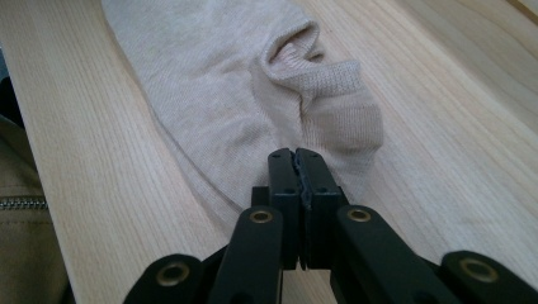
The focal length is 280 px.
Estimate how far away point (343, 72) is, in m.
0.093
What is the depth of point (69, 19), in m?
0.164
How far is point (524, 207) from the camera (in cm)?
10.7
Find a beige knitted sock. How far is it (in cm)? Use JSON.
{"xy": [248, 98], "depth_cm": 11.8}
